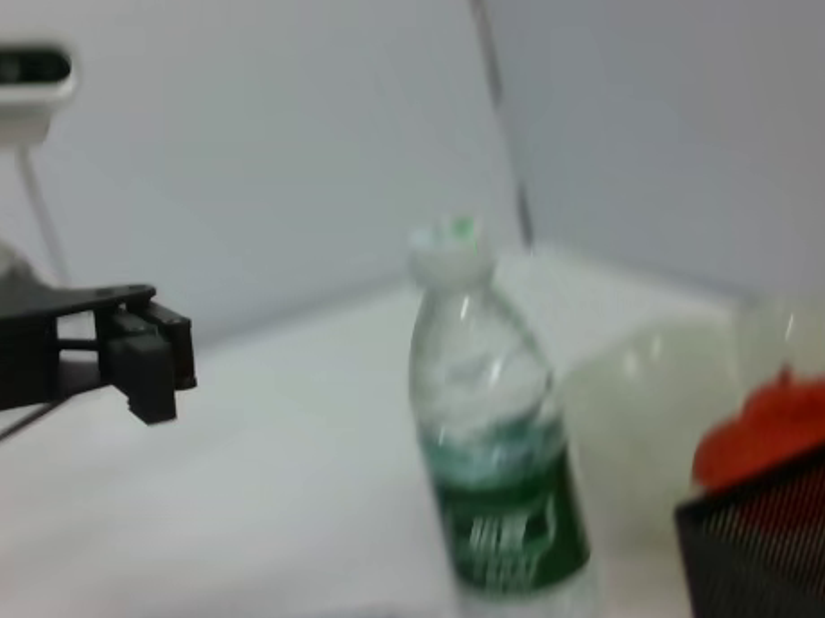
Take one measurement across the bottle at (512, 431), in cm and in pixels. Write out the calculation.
Physical span ≈ 5.9 cm
Opposite edges: (419, 452), (563, 421)
Apparent span = sqrt((563 - 419)^2 + (452 - 421)^2) = 147 px
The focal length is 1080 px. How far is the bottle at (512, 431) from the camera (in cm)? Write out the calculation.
Distance = focal length * physical span / apparent span = 1080 * 5.9 / 147 = 43.3 cm
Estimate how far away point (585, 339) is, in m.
0.754
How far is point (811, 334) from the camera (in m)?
0.582
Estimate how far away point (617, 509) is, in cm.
52.4
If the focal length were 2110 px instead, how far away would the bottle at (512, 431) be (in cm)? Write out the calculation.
Distance = focal length * physical span / apparent span = 2110 * 5.9 / 147 = 84.7 cm
